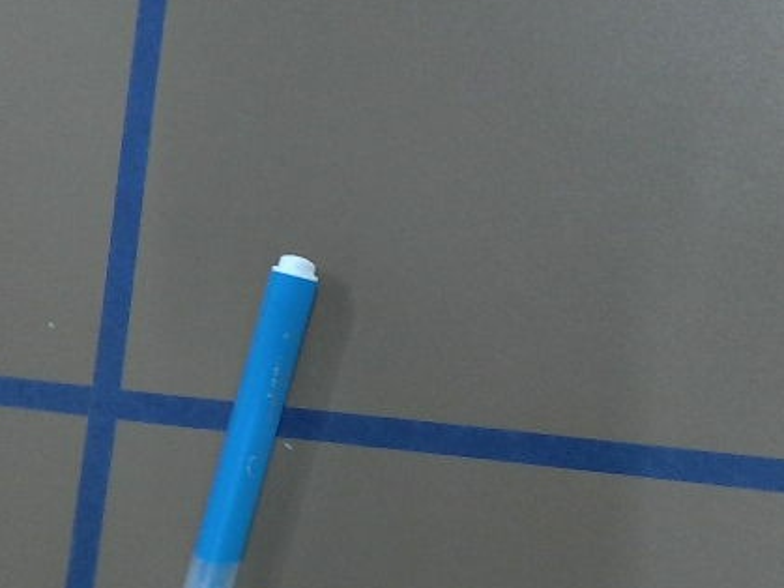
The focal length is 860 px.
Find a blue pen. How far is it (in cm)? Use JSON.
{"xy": [292, 287], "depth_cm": 27.1}
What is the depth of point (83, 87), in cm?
30.0
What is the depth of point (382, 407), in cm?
27.7
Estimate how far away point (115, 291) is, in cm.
29.1
